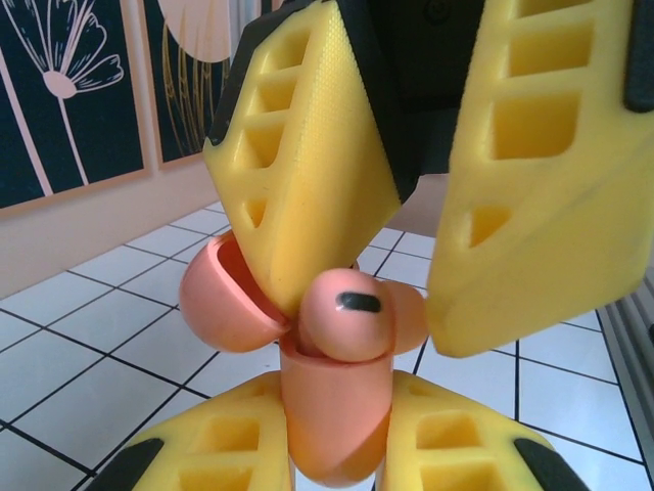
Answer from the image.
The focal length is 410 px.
Guess how far point <38, 370> is from the lens.
About 39.9 cm.
Guess how far point <90, 17> is from the lens.
About 53.4 cm.
Guess how far point <136, 169> is from the lens.
About 65.5 cm.
Guess how far point <455, 87> is from the lens.
About 11.2 cm.
Guess how far point <153, 197> is from the lens.
About 70.1 cm.
Guess how far point <261, 246> is from the lens.
About 6.9 cm.
How much distance lies between point <90, 17> and point <323, 466>, point to point?
About 65.7 cm.
Compute the depth of point <323, 466> in camera coordinates.
About 7.1 cm.
